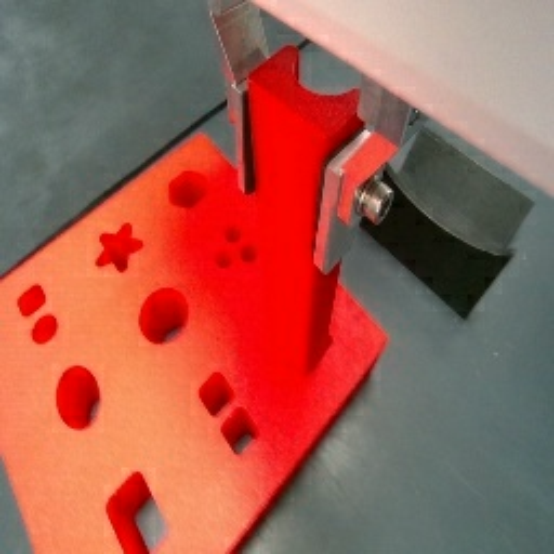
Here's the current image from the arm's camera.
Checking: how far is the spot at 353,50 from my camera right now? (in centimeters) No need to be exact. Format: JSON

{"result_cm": 8}

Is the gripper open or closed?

Closed on an object

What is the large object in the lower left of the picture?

A red board with shaped holes

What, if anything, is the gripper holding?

The gripper is holding a tall red block with a curved notch in its top.

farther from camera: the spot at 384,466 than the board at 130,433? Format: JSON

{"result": true}

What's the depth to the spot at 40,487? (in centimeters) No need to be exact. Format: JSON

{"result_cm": 20}

